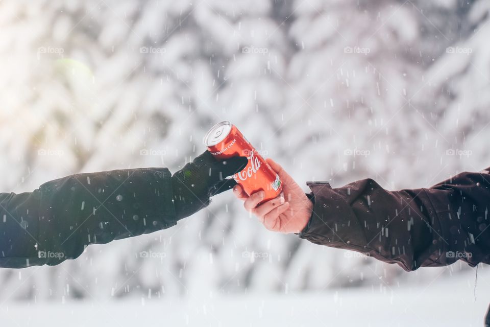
More than 500mm between the camera and the black glove? True or false?
Answer:
true
Measure how far the red soda can at [241, 146] and the black glove at [203, 182] are from each other. Answer in a sentence.
Answer:
The 3D distance between the red soda can at [241, 146] and the black glove at [203, 182] comes to 79mm.
Let me know the depth of the point at [334, 219]. Answer in a sentence.
Answer:
The range from the camera to the point at [334, 219] is 678mm.
I need to know: is the red soda can at [241, 146] over 290mm from the camera? True or false?
Answer:
true
Estimate the distance that separates the point at [479, 228] and the point at [334, 219]. Tell me briefly.
Answer:
Straight-line distance, the point at [479, 228] to the point at [334, 219]: 223mm.
